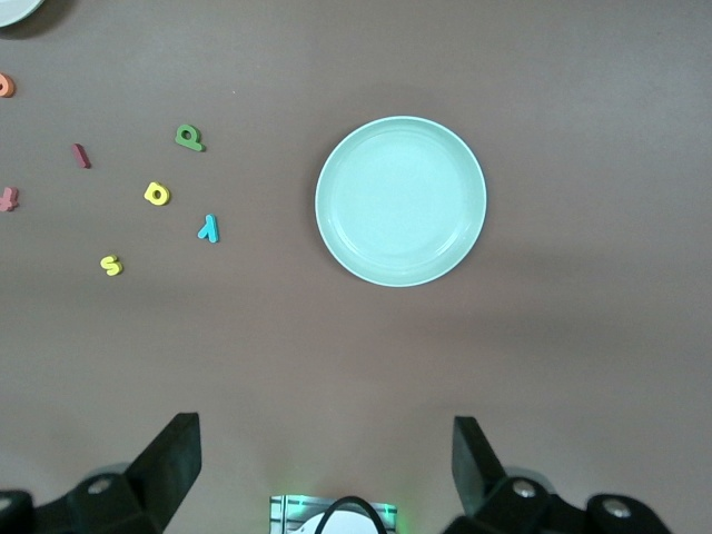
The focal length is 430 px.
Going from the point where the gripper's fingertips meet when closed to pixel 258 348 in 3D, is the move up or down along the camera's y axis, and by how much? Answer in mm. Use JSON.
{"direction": "down", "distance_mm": 50}

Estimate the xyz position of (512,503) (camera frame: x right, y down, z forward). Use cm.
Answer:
(3.6, 5.4, 9.9)

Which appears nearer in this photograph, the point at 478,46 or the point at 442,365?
the point at 478,46

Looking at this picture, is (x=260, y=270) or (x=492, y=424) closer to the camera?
(x=260, y=270)

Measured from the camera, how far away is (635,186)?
1.684ft

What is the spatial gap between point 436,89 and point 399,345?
32.4 cm

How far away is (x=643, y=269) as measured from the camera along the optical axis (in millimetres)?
544

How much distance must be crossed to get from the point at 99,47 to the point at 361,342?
18.39 inches

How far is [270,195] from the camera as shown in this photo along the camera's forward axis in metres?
0.526

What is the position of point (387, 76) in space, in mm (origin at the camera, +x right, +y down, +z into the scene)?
(33, -217, 483)

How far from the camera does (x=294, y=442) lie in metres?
0.636

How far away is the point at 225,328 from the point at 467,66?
1.455 ft

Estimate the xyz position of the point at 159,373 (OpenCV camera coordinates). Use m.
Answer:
(-0.282, 0.148, 0.606)

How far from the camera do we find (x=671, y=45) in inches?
18.43

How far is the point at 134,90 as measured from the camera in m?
0.492

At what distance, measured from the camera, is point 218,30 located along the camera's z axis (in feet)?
1.546

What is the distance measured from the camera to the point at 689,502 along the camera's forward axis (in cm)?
65.2

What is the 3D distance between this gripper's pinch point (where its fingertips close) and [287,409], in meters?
0.486

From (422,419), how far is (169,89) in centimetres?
54.0

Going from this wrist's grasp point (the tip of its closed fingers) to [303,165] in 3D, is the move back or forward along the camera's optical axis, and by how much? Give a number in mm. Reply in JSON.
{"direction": "forward", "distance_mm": 350}

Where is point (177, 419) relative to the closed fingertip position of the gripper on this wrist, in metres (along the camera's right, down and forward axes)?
(-0.050, -0.009, -0.021)

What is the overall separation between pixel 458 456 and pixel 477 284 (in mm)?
431

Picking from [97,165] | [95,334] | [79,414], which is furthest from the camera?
[79,414]

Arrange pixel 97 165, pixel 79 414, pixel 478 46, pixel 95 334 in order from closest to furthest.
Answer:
pixel 478 46, pixel 97 165, pixel 95 334, pixel 79 414

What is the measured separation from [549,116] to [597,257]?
188 millimetres

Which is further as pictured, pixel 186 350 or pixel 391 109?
pixel 186 350

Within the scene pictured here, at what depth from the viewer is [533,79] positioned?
1.577 ft
